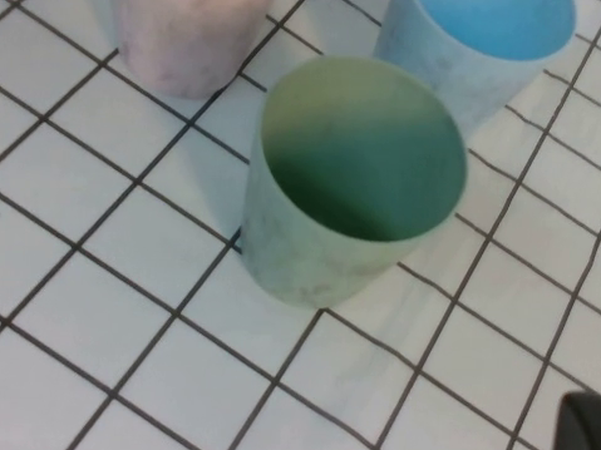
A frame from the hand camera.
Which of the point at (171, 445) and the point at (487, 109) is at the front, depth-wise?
point at (171, 445)
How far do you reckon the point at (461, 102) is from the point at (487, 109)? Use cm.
1.7
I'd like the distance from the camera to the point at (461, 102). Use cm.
33.0
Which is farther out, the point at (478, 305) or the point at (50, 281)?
point at (478, 305)
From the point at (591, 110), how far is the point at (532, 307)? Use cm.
13.6
